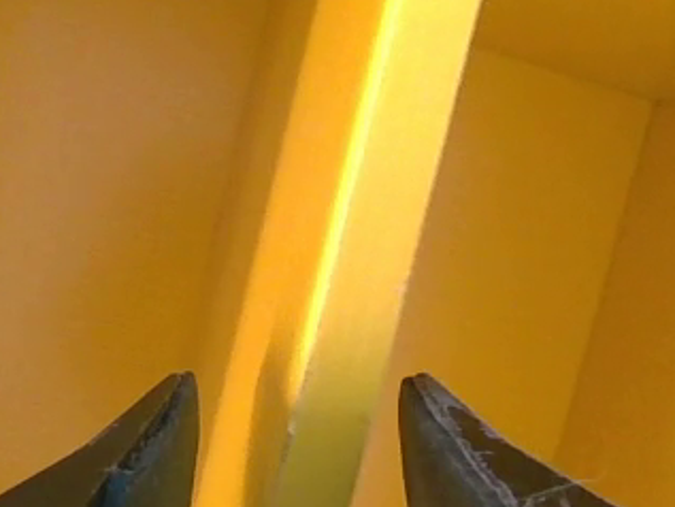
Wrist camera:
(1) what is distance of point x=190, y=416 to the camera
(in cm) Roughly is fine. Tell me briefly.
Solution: Point x=190, y=416 sits 13 centimetres from the camera.
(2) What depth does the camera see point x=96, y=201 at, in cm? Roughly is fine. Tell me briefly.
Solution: The camera is separated from point x=96, y=201 by 25 centimetres.
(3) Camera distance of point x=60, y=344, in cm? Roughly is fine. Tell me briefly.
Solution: The depth of point x=60, y=344 is 25 centimetres.
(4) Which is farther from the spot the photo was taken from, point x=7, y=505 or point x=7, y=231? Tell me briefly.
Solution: Of point x=7, y=505 and point x=7, y=231, the more remote from the camera is point x=7, y=231.
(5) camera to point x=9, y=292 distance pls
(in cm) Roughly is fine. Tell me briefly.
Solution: Point x=9, y=292 lies at roughly 24 centimetres from the camera.
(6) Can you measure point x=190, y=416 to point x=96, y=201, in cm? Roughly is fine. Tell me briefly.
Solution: In the real scene, point x=190, y=416 and point x=96, y=201 are separated by 14 centimetres, point to point.
